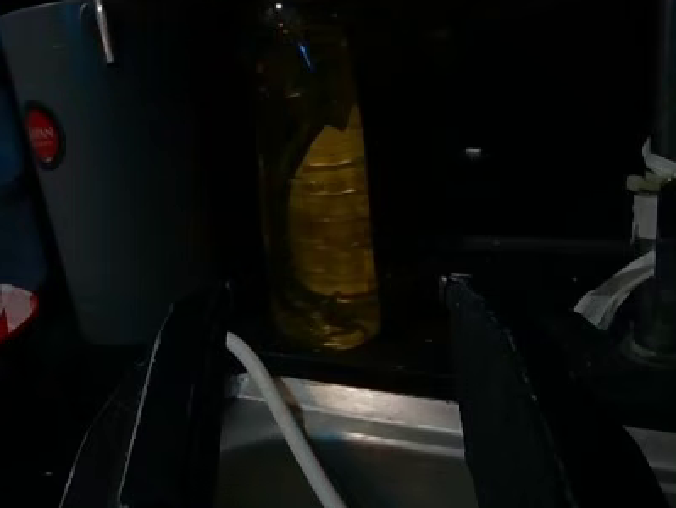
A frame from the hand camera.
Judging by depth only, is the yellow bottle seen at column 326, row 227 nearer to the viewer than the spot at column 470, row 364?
no
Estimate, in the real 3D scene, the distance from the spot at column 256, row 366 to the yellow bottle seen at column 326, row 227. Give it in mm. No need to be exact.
103
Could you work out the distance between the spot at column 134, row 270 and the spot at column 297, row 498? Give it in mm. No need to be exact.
186
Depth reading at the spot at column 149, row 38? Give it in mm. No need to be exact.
429
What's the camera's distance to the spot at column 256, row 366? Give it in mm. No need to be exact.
454
